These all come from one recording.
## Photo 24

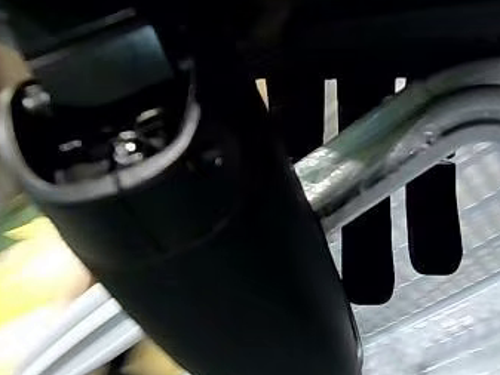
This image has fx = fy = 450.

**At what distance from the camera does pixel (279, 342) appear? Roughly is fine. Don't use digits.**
seven centimetres

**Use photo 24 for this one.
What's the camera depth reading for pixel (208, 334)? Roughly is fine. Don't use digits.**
seven centimetres

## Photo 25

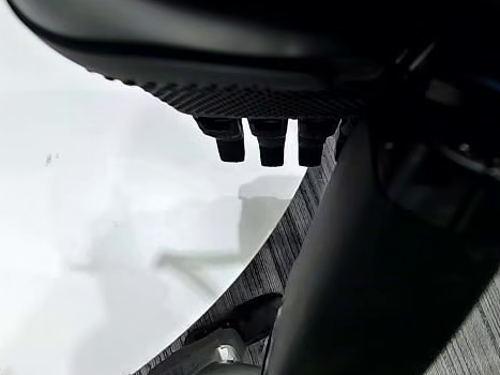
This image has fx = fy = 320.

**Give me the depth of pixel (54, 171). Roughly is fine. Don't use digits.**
twenty-eight centimetres

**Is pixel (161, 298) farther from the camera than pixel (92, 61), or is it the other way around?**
pixel (161, 298)

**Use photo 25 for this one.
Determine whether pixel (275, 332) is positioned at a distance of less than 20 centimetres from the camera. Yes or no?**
yes

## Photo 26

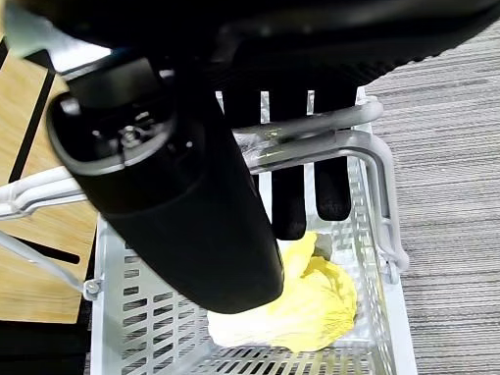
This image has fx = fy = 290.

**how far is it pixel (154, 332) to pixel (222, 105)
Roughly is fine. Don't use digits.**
twenty-nine centimetres

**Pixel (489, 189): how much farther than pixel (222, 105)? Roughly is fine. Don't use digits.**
forty-eight centimetres

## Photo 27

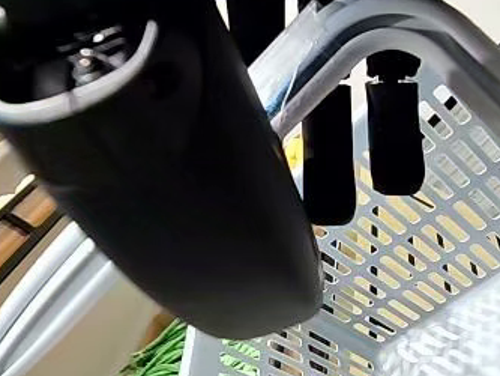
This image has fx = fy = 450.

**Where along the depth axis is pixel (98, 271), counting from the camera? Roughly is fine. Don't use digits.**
fourteen centimetres

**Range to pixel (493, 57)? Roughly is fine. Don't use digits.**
eight centimetres

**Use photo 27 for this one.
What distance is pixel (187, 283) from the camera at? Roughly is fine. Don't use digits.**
eight centimetres

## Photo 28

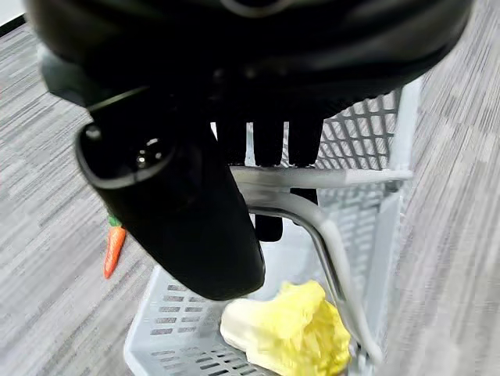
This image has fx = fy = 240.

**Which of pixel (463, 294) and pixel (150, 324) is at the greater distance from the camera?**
pixel (463, 294)

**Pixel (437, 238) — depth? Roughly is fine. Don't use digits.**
fifty-one centimetres

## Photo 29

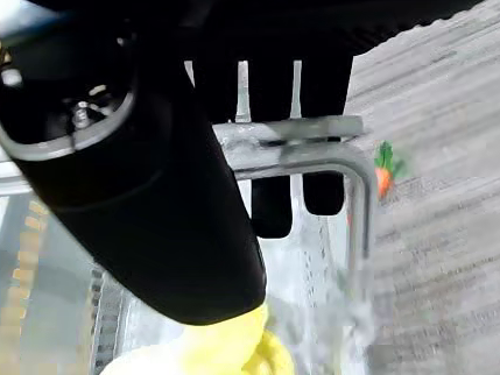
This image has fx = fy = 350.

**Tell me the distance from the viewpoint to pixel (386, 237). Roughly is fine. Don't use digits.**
sixty-five centimetres

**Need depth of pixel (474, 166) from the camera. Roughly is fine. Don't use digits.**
sixty-seven centimetres

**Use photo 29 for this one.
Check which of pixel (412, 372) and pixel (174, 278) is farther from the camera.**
pixel (412, 372)

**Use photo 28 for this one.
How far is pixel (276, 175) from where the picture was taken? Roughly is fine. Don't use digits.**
ten centimetres

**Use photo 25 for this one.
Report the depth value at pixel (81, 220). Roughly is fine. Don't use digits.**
twenty-seven centimetres

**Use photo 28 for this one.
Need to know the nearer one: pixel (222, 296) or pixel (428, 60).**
pixel (428, 60)

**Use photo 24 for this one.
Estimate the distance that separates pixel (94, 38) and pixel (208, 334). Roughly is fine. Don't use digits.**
four centimetres

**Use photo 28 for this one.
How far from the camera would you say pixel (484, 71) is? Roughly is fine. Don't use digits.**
sixty-nine centimetres

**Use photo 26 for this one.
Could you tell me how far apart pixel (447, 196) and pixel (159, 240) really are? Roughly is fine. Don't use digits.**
sixty-eight centimetres

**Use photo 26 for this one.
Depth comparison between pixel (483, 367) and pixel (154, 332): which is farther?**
pixel (483, 367)

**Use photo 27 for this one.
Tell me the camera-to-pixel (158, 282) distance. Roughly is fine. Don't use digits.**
eight centimetres

